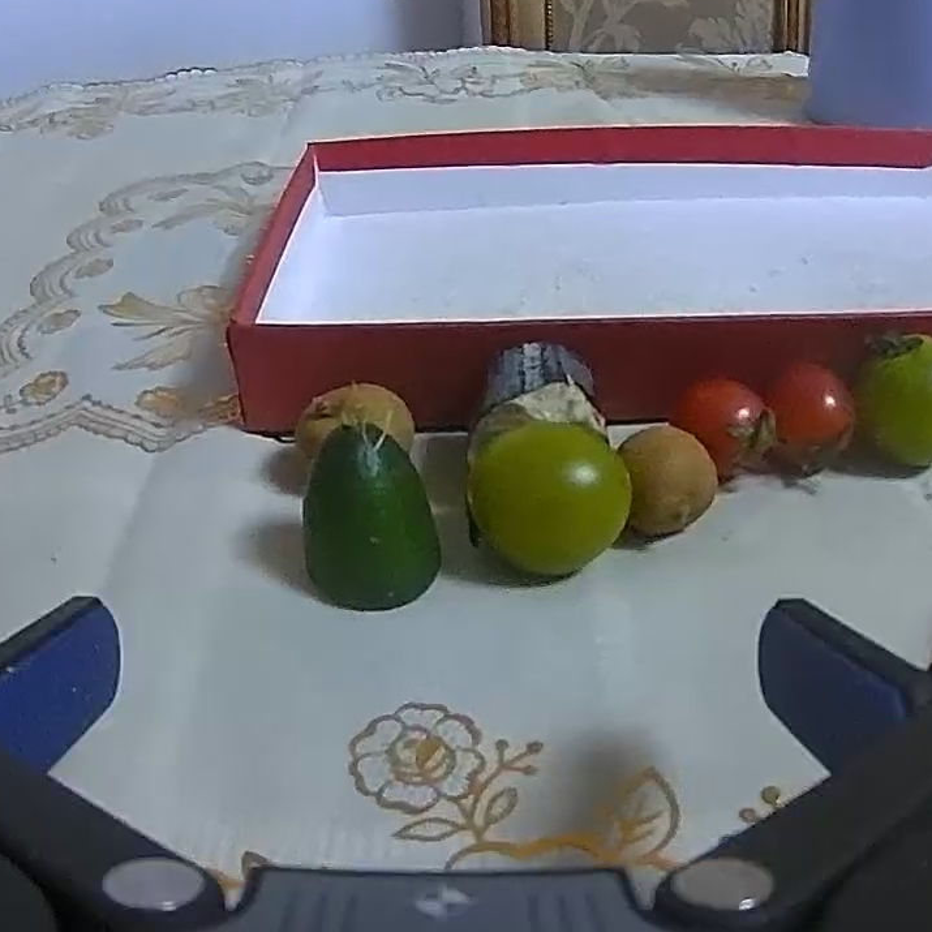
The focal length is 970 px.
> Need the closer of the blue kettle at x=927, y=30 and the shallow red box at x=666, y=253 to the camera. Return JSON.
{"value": "shallow red box"}
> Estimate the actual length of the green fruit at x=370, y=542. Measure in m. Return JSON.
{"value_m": 0.040}
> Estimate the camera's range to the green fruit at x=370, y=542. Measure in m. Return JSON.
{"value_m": 0.202}
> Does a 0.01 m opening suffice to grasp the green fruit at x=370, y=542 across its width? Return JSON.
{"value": false}
